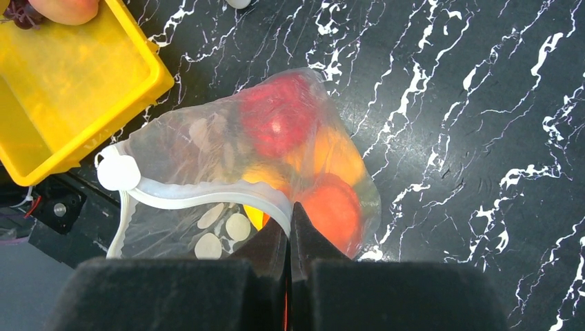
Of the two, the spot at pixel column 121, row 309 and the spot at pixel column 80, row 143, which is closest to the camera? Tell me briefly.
The spot at pixel column 121, row 309, by the look of it.
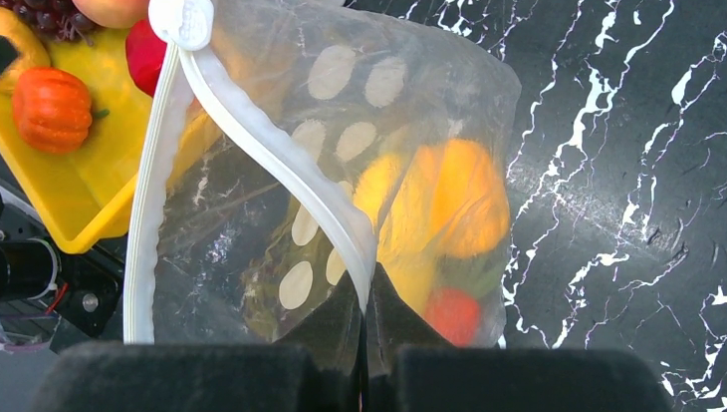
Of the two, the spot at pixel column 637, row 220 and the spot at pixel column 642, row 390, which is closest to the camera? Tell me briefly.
The spot at pixel column 642, row 390, by the look of it.
